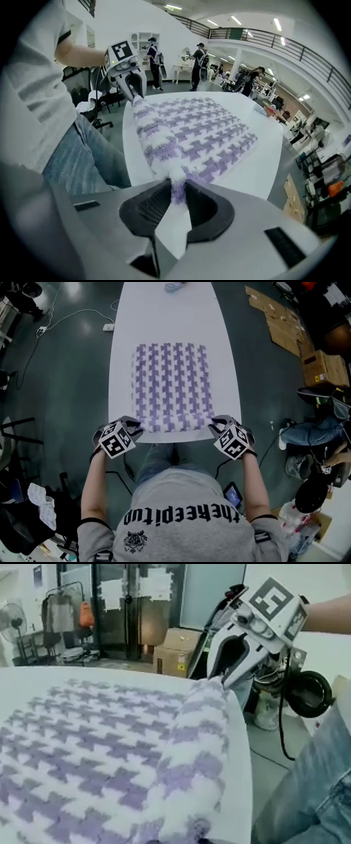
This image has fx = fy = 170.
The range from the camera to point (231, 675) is thirty centimetres.
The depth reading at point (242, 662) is twenty-nine centimetres.
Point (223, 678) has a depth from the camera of thirty-one centimetres.
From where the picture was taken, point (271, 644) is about twenty-seven centimetres away.
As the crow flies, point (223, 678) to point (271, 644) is ten centimetres.
